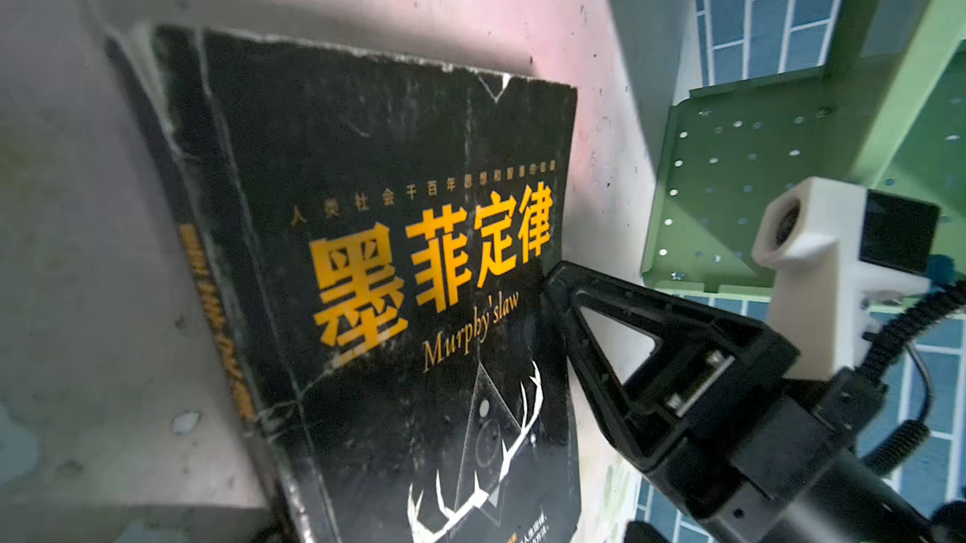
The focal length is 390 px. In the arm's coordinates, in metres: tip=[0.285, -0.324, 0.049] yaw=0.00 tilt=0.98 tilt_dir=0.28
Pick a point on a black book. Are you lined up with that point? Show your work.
Black book: pixel (362, 177)
Where the gripper would land if lowered straight down: (390, 509)
Gap right in the picture: about -0.005 m
Gap up in the picture: about 0.080 m
Picture right, in the arm's axes = (cos(yaw), sin(yaw)) = (cos(0.00), sin(0.00)) = (1.000, 0.000)
Picture up, in the arm's axes = (-sin(yaw), cos(yaw)) = (0.000, 1.000)
Move = gap right * picture right + gap up * picture up = -0.005 * (1.000, 0.000) + 0.080 * (0.000, 1.000) = (-0.005, 0.080) m
Goal = tip + move = (0.285, -0.324) + (-0.005, 0.080) = (0.280, -0.244) m
Length of the move = sqrt((-0.005)^2 + 0.080^2) = 0.080 m
Lined up (within 0.02 m)? 0.080 >= 0.02, so no
